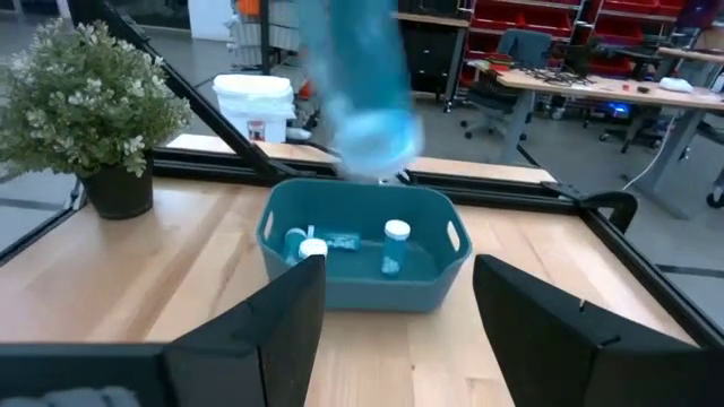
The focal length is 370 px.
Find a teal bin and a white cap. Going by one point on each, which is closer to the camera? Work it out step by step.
Teal bin: at (345, 207), depth: about 44.7 cm
White cap: at (312, 247), depth: about 35.1 cm
Comparison: 35.1 < 44.7
Closer: white cap
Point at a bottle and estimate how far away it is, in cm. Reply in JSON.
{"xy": [396, 226], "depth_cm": 39.3}
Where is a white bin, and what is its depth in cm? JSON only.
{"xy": [255, 96], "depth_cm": 207.0}
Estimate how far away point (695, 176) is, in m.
3.10
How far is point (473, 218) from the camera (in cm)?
54.8
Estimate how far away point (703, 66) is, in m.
2.86
